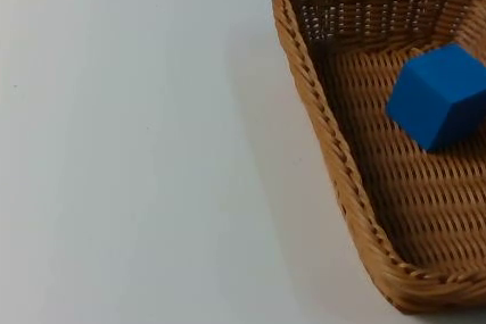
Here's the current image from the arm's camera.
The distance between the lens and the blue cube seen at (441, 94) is 0.49m.
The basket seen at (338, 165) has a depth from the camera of 0.45m.
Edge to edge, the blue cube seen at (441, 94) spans 0.07m.
